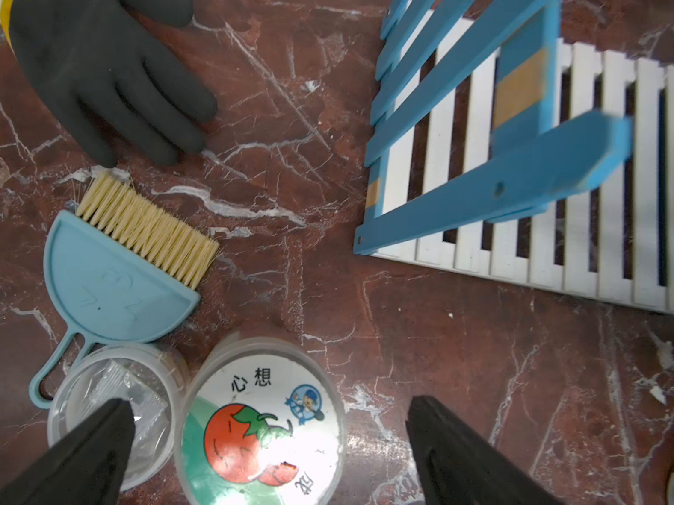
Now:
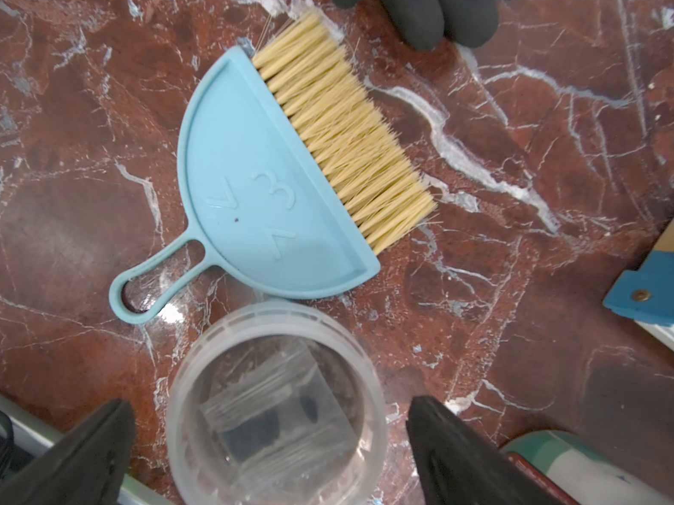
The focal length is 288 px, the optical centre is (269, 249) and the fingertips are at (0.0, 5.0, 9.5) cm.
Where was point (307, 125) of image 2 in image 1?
[121, 234]
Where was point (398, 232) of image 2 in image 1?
[201, 270]
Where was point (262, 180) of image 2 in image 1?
[106, 277]
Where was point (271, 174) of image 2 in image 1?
[111, 271]
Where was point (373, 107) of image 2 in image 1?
[157, 206]
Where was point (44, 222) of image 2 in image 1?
out of view
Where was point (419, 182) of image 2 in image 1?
[205, 234]
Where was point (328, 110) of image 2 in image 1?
[130, 220]
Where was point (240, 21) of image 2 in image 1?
[64, 192]
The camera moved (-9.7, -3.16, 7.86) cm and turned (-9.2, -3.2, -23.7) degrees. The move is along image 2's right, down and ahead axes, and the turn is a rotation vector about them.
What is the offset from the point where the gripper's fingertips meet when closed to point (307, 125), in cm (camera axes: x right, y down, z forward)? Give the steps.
Match in image 1: (121, 234)
Lens distortion: small
Without the rotation = (121, 234) rotated by (9.2, 3.2, 23.7) degrees = (163, 133)
Shift in x = 163 - 307 = -144 px
Pixels from centre = 163 - 269 = -106 px
Depth = (focal length · move right - pixels from centre · move ahead) / shift = (288 · (-9.7) - (-106) · 7.86) / (-144) = (-2793.6 - (-833.16)) / (-144) = -1960.44 / (-144) = 13.6 cm
Right of the camera ≈ 1.8 cm
Down from the camera ≈ -5.5 cm
From the fingertips = (right, down, depth) - fingertips = (1.8, -5.5, 13.6) - (0.0, 5.0, 9.5) = (1.8, -10.5, 4.1) cm
Between the fingers? no
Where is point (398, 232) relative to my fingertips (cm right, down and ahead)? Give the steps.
Match in image 1: (201, 270)
Lens distortion: small
Without the rotation = (201, 270) rotated by (9.2, 3.2, 23.7) degrees = (224, 199)
Shift in x = 224 - 398 = -174 px
Pixels from centre = 224 - 269 = -45 px
Depth = (focal length · move right - pixels from centre · move ahead) / shift = (288 · (-9.7) - (-45) · 7.86) / (-174) = (-2793.6 - (-353.7)) / (-174) = -2439.9 / (-174) = 14.0 cm
Right of the camera = (x - centre x) · depth / focal length = (398 - 269) · 14.0 / 288 = 6.3 cm
Down from the camera = (y - centre y) · depth / focal length = (232 - 249) · 14.0 / 288 = -0.8 cm
From the fingertips = (right, down, depth) - fingertips = (6.3, -0.8, 14.0) - (0.0, 5.0, 9.5) = (6.3, -5.8, 4.5) cm
Between the fingers? no
